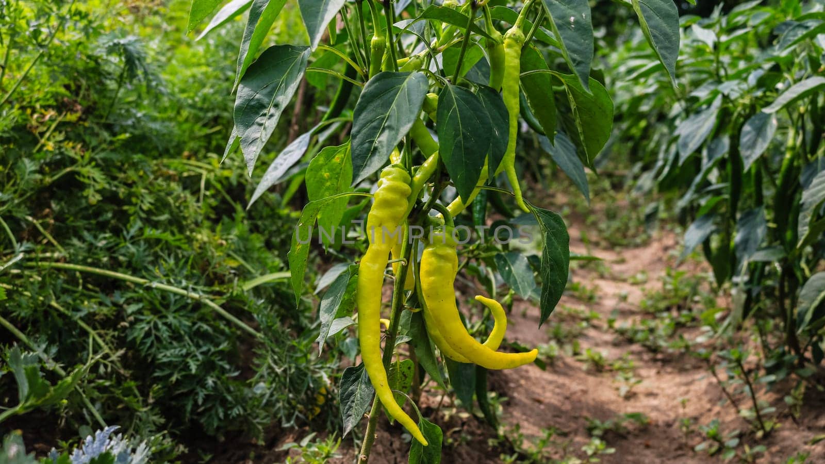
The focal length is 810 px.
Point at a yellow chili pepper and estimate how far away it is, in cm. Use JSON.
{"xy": [373, 285], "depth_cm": 49.0}
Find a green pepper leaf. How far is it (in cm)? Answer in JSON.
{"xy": [267, 96], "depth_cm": 48.3}
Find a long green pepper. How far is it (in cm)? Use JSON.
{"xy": [512, 104], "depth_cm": 49.3}
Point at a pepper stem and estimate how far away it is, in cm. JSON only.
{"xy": [390, 341], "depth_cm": 53.5}
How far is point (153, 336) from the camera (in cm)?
72.2
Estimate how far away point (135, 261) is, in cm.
76.4
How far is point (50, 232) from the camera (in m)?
0.797
